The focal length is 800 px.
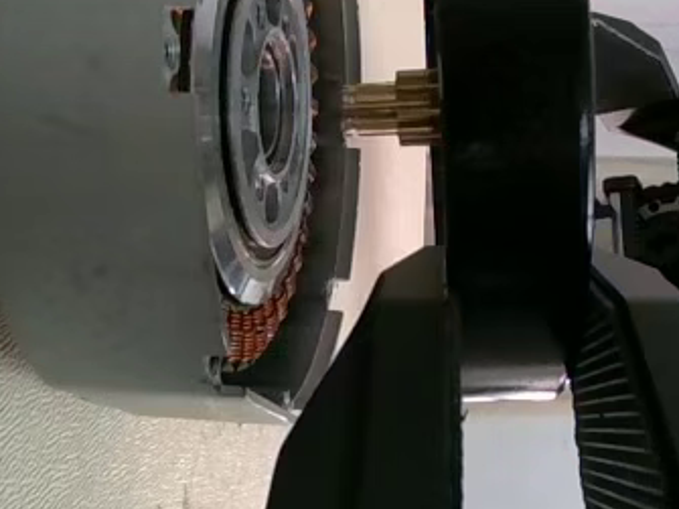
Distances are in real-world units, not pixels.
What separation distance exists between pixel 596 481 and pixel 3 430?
0.074m

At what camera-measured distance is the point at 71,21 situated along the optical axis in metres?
0.086

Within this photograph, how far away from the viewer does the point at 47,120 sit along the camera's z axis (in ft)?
0.287

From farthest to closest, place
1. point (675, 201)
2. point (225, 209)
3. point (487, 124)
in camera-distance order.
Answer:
point (675, 201) > point (225, 209) > point (487, 124)

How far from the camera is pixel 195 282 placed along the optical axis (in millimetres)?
94

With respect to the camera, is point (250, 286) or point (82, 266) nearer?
point (82, 266)

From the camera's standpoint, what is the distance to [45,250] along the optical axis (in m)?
0.094

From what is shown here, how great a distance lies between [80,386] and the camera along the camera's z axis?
11.1 centimetres

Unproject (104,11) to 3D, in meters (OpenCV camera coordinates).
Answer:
(-0.025, -0.026, 0.085)

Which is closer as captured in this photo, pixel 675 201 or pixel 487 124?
pixel 487 124

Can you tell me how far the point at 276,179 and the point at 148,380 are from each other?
4.1 centimetres

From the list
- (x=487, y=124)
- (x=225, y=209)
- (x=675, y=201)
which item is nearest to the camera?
(x=487, y=124)

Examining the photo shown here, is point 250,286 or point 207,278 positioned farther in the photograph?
point 250,286

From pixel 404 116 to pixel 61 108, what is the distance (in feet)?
0.129

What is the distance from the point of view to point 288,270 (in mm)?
149

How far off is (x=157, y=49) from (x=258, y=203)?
4.1cm

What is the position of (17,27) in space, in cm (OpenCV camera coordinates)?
(-3.4, -2.4, 8.6)

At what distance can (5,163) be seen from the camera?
3.52 inches

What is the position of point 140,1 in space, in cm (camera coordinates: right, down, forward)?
(-2.1, -2.7, 8.5)

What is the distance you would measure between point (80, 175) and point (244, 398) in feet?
0.122

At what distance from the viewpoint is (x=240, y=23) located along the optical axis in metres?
0.107

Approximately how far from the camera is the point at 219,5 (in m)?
0.099
